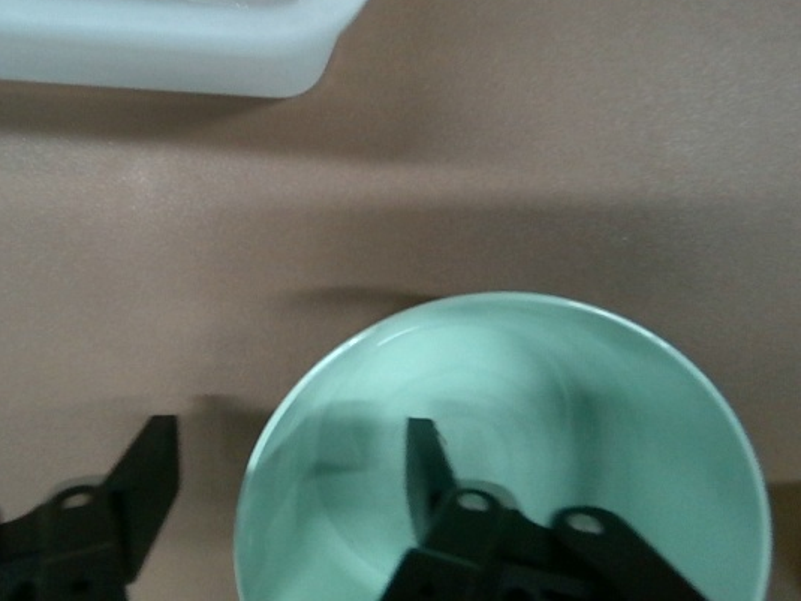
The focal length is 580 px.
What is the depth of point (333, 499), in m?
0.172
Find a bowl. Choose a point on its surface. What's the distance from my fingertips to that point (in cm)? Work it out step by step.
Where the fingertips would meet: pixel (290, 467), depth ≈ 16.4 cm
Bowl: pixel (563, 391), depth ≈ 16.9 cm
Forward = object depth - fingertip depth = 16.9 - 16.4 = 0.5 cm
Right of the fingertips ≈ 8.0 cm
Down from the fingertips ≈ -2.0 cm
Straight-line distance = sqrt(forward^2 + right^2 + down^2) = sqrt(0.5^2 + 8.0^2 + (-2.0)^2) = 8.3 cm
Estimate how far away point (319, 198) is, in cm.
16.6
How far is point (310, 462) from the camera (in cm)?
17.0
